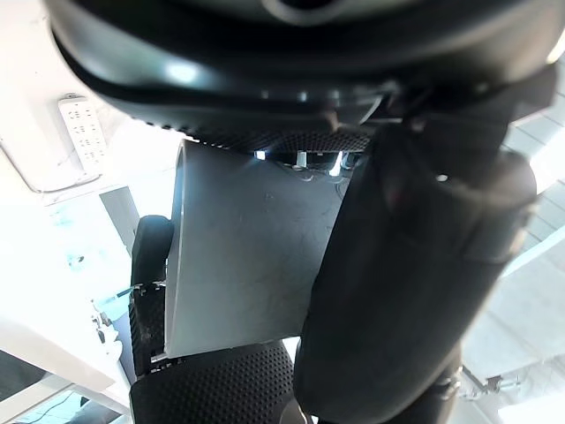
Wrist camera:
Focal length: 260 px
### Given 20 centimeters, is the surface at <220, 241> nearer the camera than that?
yes

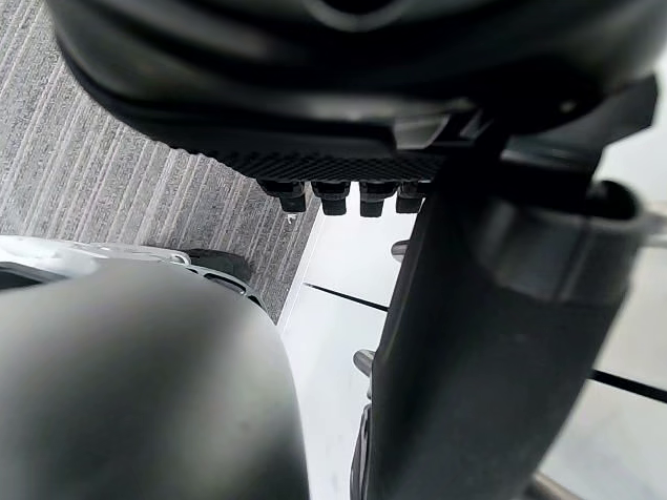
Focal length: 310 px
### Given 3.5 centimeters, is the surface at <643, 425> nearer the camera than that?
no

